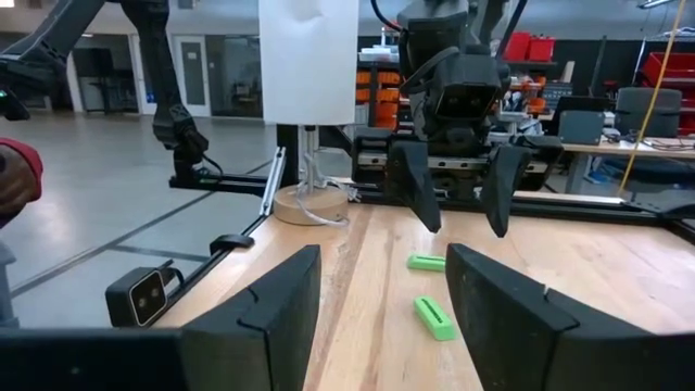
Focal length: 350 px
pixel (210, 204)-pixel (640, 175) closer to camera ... pixel (640, 175)
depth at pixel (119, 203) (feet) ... 10.0
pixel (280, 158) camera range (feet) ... 2.3
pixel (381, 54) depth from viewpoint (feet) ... 8.2
